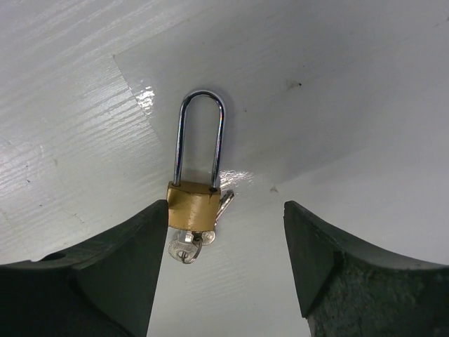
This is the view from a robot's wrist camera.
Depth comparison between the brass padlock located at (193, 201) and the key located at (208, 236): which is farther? Looks like the key.
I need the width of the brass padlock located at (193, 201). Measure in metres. 0.024 metres or so.
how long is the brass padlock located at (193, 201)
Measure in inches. Somewhere around 3.1 inches.
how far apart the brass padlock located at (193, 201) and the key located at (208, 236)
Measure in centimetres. approx 3.7 centimetres
